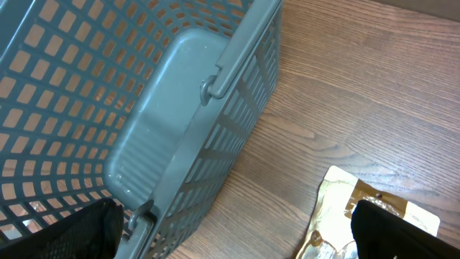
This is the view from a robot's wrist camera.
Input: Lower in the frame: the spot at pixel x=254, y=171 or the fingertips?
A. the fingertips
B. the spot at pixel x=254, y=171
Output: A. the fingertips
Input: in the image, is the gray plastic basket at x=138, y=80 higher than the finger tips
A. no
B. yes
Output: B. yes
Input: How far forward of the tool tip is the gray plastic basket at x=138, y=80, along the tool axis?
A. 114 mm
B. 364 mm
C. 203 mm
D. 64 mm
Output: B. 364 mm
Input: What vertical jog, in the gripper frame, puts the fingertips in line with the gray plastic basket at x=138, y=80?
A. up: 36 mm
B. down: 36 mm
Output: B. down: 36 mm
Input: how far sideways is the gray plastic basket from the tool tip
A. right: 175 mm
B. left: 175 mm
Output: B. left: 175 mm
